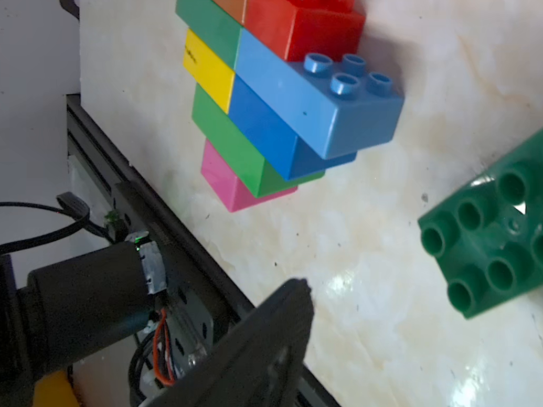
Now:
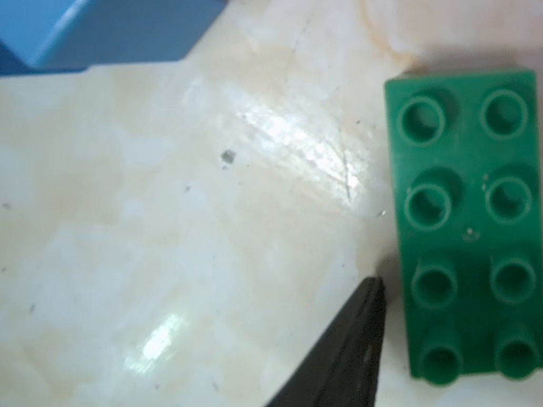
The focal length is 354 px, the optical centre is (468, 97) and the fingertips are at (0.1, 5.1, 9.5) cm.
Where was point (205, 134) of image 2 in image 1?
[411, 185]
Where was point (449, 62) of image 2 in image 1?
out of view
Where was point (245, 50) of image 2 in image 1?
[418, 125]
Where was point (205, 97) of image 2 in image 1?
[406, 161]
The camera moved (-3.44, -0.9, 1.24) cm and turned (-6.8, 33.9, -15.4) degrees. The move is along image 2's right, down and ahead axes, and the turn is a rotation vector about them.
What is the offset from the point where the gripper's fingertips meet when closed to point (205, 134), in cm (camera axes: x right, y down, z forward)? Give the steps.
Same point in image 1: (411, 185)
Lens distortion: small
Without the rotation = (411, 185) rotated by (6.8, -33.9, 15.4) degrees = (118, 105)
Disparity in x = 118 - 205 = -87 px
Pixels from centre = 118 - 468 = -350 px
Depth = (focal length · move right - pixels from centre · move ahead) / disparity = (354 · (-3.44) - (-350) · 1.24) / (-87) = (-1217.76 - (-434)) / (-87) = -783.76 / (-87) = 9.0 cm
Right of the camera = (x - centre x) · depth / focal length = (205 - 468) · 9.0 / 354 = -6.7 cm
Down from the camera = (y - centre y) · depth / focal length = (134 - 97) · 9.0 / 354 = 0.9 cm
Offset = (right, down, depth) - fingertips = (-6.7, 0.9, 9.0) - (0.1, 5.1, 9.5) = (-6.8, -4.2, -0.5) cm
If I closed now, would that point be between the fingertips? no
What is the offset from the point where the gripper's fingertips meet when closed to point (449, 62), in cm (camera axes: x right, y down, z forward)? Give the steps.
Same point in image 1: out of view, so can't triangulate
Depth by eye ≈ 9.2 cm
Right of the camera = (x - centre x) · depth / focal length = (449 - 468) · 9.2 / 354 = -0.5 cm
Down from the camera = (y - centre y) · depth / focal length = (62 - 97) · 9.2 / 354 = -0.9 cm
Offset = (right, down, depth) - fingertips = (-0.5, -0.9, 9.2) - (0.1, 5.1, 9.5) = (-0.6, -6.0, -0.3) cm
If I closed now, would that point be between the fingertips? no
